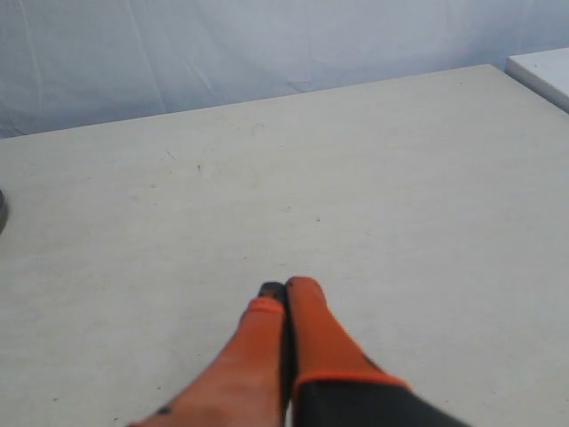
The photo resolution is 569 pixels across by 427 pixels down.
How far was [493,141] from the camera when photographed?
1.638 ft

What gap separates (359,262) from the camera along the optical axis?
37.2 cm

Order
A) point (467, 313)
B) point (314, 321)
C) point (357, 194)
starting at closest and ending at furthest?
point (314, 321)
point (467, 313)
point (357, 194)

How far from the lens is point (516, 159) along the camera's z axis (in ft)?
1.527

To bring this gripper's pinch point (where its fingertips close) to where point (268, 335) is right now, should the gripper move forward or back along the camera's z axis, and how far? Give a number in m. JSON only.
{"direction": "back", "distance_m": 0.033}

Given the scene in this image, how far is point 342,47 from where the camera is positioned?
0.661 meters

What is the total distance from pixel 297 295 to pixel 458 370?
0.230 meters

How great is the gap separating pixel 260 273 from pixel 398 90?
39.4 cm

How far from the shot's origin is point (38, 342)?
345mm

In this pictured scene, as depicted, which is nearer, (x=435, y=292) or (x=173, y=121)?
(x=435, y=292)

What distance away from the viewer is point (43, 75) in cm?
64.7

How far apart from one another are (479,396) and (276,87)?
0.529 meters

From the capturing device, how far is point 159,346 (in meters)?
0.329

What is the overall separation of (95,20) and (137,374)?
0.494 metres

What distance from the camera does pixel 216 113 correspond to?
65.7 cm

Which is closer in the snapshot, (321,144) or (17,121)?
(321,144)

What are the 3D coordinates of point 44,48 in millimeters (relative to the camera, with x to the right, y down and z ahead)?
(-336, -209, 623)

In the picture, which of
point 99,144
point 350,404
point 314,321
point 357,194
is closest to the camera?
point 350,404

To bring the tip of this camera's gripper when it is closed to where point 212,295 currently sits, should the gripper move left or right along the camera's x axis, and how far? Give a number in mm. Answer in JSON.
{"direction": "left", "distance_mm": 60}

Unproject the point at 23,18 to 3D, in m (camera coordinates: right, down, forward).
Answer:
(-0.351, -0.241, 0.596)

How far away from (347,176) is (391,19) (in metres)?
0.300

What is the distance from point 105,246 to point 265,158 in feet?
0.675

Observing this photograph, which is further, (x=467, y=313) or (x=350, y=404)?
(x=467, y=313)

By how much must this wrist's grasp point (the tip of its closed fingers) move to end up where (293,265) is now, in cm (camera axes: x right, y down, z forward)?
(0.7, 2.6, 25.9)

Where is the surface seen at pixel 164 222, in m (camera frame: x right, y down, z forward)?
(-0.123, 0.026, 0.451)

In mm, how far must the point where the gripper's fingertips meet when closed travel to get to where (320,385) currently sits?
51

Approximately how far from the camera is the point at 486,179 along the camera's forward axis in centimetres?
44.5
